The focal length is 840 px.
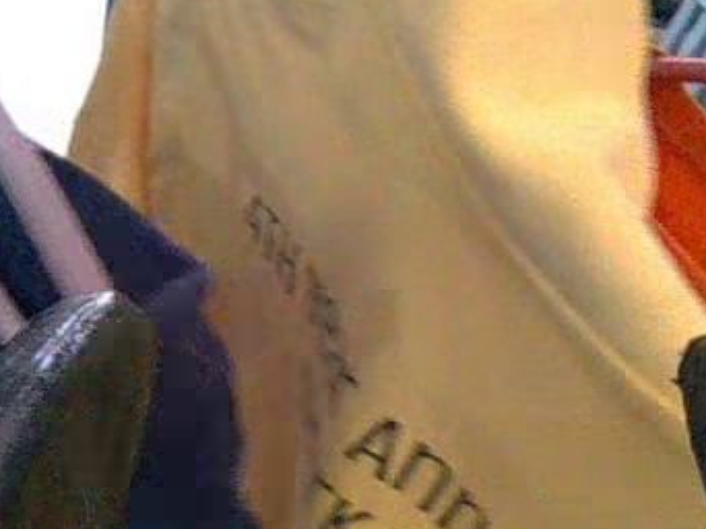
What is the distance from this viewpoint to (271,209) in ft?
0.94

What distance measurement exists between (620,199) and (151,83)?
233 millimetres

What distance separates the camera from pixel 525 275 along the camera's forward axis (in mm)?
192

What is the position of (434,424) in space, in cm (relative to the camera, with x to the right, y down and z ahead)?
(2.3, 4.5, 23.9)

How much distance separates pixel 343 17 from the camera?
22.7 cm

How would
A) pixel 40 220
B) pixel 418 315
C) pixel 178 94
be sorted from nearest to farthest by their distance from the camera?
pixel 40 220, pixel 418 315, pixel 178 94

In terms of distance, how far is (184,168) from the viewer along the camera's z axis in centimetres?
33.9

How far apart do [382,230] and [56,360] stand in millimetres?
163

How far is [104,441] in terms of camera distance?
86 millimetres

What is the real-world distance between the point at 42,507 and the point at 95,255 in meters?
0.13

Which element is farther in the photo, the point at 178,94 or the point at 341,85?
the point at 178,94

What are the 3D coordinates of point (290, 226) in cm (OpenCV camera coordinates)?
(-2.1, -1.2, 27.7)

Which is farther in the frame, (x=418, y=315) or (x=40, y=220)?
(x=418, y=315)

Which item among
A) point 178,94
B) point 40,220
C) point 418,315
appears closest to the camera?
point 40,220

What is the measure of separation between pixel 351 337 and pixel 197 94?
118 millimetres

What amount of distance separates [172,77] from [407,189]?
0.15m

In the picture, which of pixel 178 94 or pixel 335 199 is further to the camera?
pixel 178 94

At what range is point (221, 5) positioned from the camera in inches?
11.16

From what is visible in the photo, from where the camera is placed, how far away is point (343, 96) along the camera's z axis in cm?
23.7

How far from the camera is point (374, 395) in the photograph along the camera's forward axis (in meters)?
0.26

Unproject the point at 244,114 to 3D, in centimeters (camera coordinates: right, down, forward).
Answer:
(-3.6, -5.0, 28.8)

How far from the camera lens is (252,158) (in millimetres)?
291

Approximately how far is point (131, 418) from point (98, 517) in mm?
14
